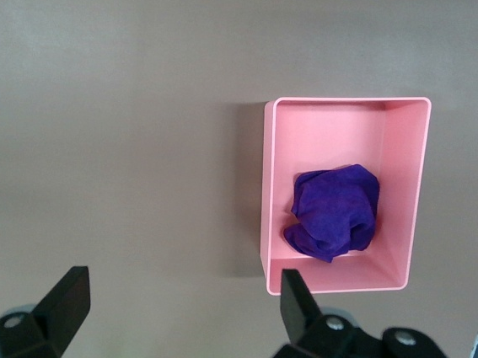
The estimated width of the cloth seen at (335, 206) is 5.8 inches.
